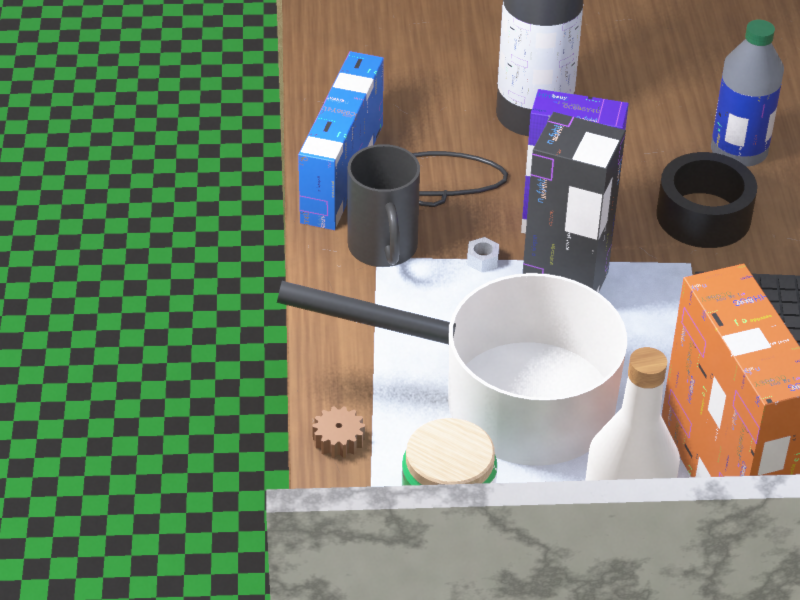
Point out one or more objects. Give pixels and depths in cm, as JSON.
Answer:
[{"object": "gear", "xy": [338, 432], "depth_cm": 190.8}, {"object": "pot", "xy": [514, 355], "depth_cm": 200.7}]

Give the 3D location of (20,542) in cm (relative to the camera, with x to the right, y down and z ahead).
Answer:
(-56.4, 36.1, 296.2)

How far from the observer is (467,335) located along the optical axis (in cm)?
197.0

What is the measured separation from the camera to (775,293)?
2.059 meters

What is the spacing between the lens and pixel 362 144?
218.8 cm

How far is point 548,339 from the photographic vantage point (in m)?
2.014

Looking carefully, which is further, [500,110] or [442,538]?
[500,110]

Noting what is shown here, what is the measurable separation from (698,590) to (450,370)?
546 millimetres

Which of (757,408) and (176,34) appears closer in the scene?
(757,408)

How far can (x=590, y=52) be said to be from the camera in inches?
93.56

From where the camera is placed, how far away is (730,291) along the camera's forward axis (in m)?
1.798

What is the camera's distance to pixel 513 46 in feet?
7.183

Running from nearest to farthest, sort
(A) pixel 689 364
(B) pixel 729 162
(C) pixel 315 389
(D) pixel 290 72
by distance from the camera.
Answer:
(A) pixel 689 364 < (C) pixel 315 389 < (B) pixel 729 162 < (D) pixel 290 72

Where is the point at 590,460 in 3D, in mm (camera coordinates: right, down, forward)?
(159, 134, 1667)

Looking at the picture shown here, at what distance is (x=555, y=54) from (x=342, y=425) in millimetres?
524

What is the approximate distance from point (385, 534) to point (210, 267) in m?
2.079

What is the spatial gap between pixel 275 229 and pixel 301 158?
138.7cm

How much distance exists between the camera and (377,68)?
218.8 cm
